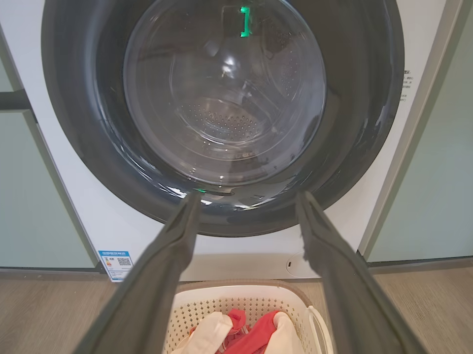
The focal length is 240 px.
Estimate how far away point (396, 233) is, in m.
0.556
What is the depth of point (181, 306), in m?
0.469
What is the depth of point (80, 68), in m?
0.316
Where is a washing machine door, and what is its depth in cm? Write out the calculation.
Location: (89, 122)
Edges: (57, 118), (393, 118)
Apparent size = 393 - 57 = 336 px
Actual size ≈ 47.5 cm
Depth = focal length * actual size / apparent size = 240 * 47.5 / 336 = 33.9 cm
